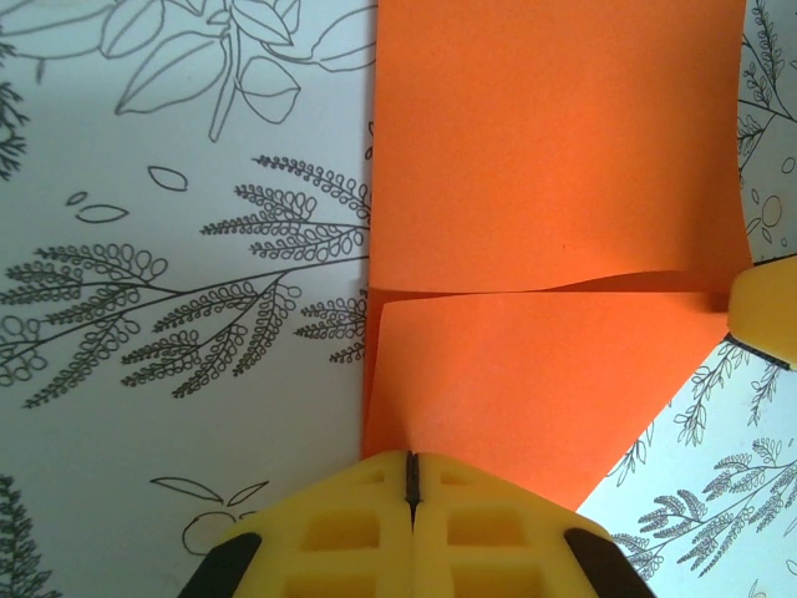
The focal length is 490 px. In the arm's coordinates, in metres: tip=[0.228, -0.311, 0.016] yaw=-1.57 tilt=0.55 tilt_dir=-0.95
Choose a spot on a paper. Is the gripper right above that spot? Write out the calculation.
Paper: pixel (548, 224)
Spot straight below the gripper: (408, 474)
Error right in the picture ~ 0.032 m
Error up in the picture ~ 0.048 m
Picture right, in the arm's axes = (cos(yaw), sin(yaw)) = (cos(-1.57), sin(-1.57)) = (0.001, -1.000)
Picture up, in the arm's axes = (-sin(yaw), cos(yaw)) = (1.000, 0.001)
Move = error right * picture right + error up * picture up = 0.032 * (0.001, -1.000) + 0.048 * (1.000, 0.001) = (0.048, -0.032) m
Target = tip + move = (0.228, -0.311) + (0.048, -0.032) = (0.276, -0.343) m
Length of the move = sqrt(0.048**2 + (-0.032)**2) = 0.058 m
Lined up (within 0.02 m)? 0.058 >= 0.02, so no
